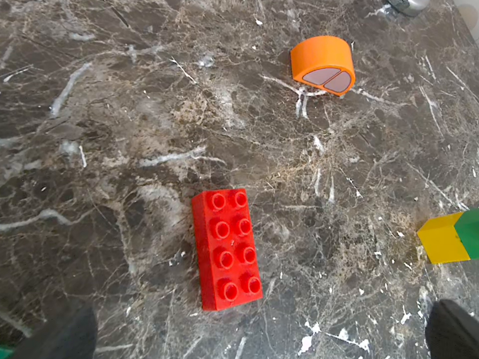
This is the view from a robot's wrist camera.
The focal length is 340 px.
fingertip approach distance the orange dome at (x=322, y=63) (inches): 9.2
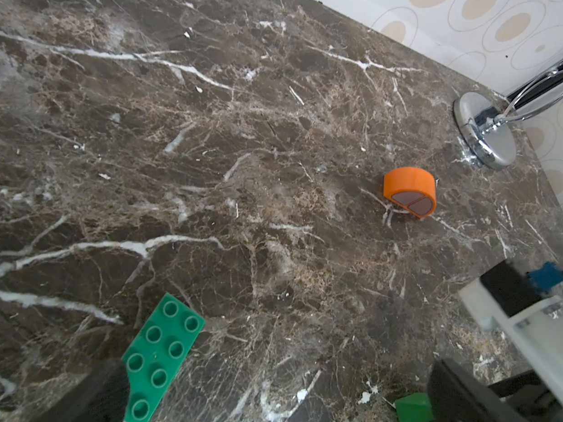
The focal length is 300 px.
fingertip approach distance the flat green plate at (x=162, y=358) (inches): 2.4
